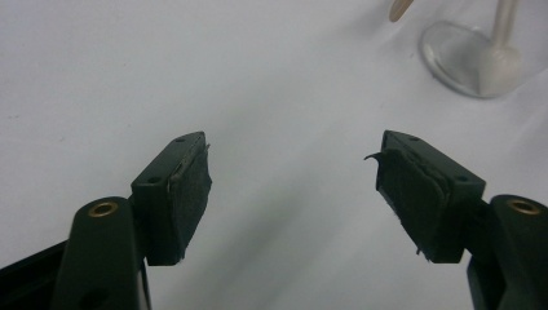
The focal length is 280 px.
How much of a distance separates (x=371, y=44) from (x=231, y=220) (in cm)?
16.4

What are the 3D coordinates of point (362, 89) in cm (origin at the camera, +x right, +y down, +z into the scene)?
(6.1, -4.6, 19.5)

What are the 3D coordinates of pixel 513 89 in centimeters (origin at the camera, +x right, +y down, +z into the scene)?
(18.0, -4.9, 20.9)

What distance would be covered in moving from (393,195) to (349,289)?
0.075 meters

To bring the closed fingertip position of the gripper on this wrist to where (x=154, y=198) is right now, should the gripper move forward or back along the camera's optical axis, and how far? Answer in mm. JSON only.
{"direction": "back", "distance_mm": 36}

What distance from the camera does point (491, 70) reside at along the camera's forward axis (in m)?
0.202

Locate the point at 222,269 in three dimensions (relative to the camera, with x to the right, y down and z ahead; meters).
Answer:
(-0.026, 0.058, 0.143)

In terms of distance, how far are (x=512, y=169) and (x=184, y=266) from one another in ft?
0.698

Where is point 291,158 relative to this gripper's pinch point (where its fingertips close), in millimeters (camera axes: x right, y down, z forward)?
(6, 6, 63)

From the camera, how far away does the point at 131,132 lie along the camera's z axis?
0.166m

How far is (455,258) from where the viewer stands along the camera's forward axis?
0.248 feet

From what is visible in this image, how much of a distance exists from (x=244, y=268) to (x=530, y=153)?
0.672 ft

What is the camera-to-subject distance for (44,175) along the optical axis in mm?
151

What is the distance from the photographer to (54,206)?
14.6cm

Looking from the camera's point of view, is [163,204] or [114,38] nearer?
[163,204]

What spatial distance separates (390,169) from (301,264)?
77 millimetres

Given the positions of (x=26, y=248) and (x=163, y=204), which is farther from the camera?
(x=26, y=248)

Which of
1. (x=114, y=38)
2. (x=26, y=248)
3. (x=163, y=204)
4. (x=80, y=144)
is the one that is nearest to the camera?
(x=163, y=204)

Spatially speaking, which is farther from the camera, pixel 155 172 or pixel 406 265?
pixel 406 265

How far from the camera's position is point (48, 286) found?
0.200 ft

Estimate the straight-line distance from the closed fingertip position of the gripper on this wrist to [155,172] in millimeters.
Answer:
49

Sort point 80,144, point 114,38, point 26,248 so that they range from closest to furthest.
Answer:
point 26,248, point 80,144, point 114,38

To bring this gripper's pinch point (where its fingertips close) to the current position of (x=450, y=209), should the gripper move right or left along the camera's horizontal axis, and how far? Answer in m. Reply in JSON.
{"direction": "right", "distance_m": 0.040}

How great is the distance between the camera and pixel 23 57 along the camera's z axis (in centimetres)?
17.7

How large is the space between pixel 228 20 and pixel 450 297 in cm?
22.4

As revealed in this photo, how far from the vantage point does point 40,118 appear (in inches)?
6.43

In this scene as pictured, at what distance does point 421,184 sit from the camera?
8.0 cm
